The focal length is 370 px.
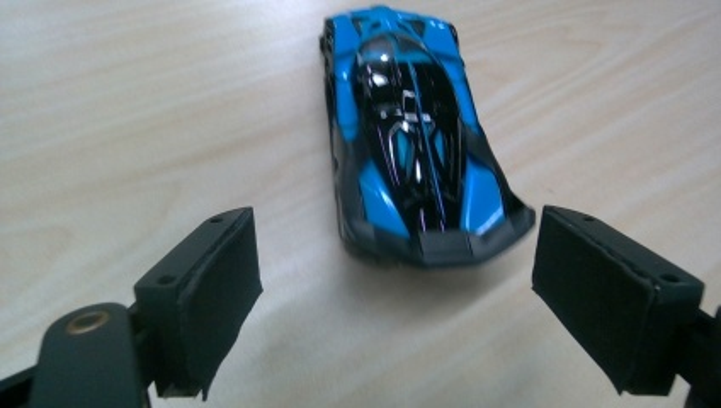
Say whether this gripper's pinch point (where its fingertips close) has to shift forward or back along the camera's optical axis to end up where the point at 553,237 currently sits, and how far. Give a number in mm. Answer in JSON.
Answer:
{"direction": "back", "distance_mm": 30}

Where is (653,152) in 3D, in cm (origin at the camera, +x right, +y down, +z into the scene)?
(15.9, -2.8, 19.8)

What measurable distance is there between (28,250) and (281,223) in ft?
0.313

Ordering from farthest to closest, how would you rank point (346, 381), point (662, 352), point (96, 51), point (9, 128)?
point (96, 51), point (9, 128), point (346, 381), point (662, 352)

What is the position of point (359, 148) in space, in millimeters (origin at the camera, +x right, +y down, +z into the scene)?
(0, -21, 139)

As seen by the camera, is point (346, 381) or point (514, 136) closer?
point (346, 381)

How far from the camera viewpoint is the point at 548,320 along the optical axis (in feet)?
0.493

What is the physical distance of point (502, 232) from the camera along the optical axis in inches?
5.00

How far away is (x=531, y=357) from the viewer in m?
0.143

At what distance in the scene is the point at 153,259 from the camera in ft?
0.473

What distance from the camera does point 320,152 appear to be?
175 mm

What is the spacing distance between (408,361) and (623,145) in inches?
6.50

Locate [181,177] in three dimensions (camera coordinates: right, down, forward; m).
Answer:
(-0.078, -0.012, 0.160)

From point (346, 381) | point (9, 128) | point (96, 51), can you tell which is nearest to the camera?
point (346, 381)

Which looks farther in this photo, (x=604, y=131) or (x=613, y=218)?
(x=604, y=131)

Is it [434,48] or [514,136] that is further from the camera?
[514,136]

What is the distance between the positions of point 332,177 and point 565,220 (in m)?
0.107

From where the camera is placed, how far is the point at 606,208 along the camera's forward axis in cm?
17.8

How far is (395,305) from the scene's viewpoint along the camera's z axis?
0.481 feet

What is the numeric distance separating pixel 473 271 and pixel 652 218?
0.328 feet

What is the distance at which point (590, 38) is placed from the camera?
0.236 metres

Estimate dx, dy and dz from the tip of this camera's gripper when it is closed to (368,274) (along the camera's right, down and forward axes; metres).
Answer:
(-0.007, 0.021, 0.037)

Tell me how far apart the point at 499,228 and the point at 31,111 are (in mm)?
206

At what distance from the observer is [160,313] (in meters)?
0.061

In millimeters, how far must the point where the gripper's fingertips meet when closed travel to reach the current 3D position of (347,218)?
20

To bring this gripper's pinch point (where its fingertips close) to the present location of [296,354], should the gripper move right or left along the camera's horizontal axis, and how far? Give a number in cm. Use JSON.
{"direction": "left", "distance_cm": 3.3}

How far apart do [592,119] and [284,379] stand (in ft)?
0.668
